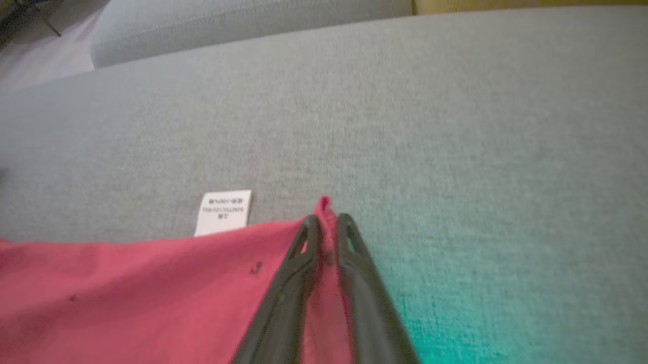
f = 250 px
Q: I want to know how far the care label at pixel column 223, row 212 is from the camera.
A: around 12.5 centimetres
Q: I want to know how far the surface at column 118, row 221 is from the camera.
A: around 13.4 centimetres
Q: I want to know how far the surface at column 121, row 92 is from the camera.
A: around 20.9 centimetres
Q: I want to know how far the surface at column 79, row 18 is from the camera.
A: around 145.1 centimetres
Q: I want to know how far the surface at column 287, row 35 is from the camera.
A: around 22.0 centimetres
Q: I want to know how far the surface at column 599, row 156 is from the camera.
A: around 11.3 centimetres
